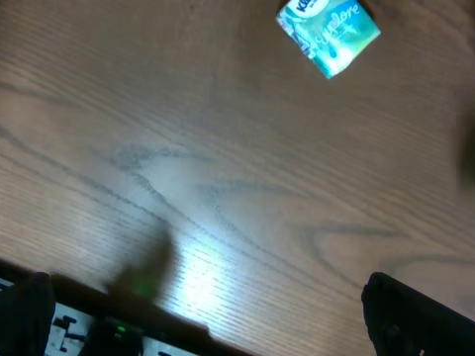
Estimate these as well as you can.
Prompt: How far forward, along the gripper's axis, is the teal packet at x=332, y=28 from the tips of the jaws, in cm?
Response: 22.6 cm

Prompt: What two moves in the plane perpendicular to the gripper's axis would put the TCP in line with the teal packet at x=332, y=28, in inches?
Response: 4.2 in right; 2.7 in up

